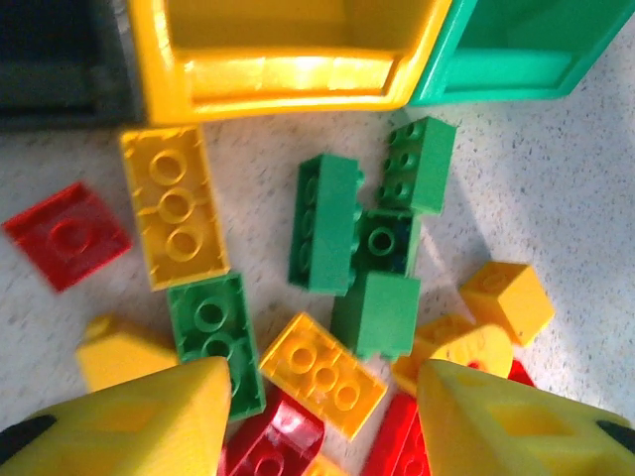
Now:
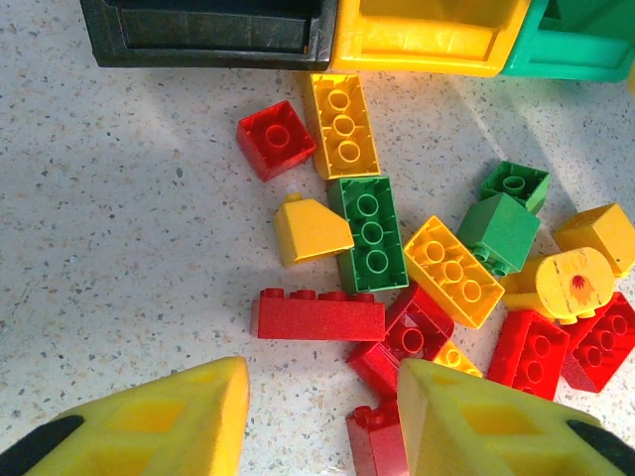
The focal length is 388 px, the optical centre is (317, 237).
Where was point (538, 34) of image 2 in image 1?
[457, 54]
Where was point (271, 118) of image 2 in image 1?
[58, 211]
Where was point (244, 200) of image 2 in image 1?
[42, 312]
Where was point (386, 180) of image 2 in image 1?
[237, 279]
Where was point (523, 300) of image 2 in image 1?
[411, 389]
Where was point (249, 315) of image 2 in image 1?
hidden
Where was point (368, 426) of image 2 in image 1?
out of view
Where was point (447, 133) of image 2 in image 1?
hidden
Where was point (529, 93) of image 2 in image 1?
[451, 109]
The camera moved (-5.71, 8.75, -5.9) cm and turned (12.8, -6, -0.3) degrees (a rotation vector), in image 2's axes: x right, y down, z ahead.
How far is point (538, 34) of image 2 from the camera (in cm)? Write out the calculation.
In image 1: (457, 54)
Lens distortion: small
Without the rotation = (457, 54) rotated by (-12.8, 6, 0.3) degrees = (493, 147)
Parallax in y = 147 - 34 = 113 px
Pixels from centre = 147 - 237 = -90 px
Depth = (focal length · move down - pixels from centre · move ahead) / parallax = (388 · 8.75 - (-90) · (-5.9)) / 113 = (3395 - 531) / 113 = 2864 / 113 = 25.3 cm
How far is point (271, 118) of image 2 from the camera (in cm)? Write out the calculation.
In image 1: (58, 211)
Lens distortion: small
Without the rotation = (58, 211) rotated by (-12.8, 6, 0.3) degrees = (111, 296)
Parallax in y = 296 - 118 = 178 px
Pixels from centre = 296 - 237 = 59 px
Depth = (focal length · move down - pixels from centre · move ahead) / parallax = (388 · 8.75 - 59 · (-5.9)) / 178 = (3395 - (-348.1)) / 178 = 3743.1 / 178 = 21.0 cm
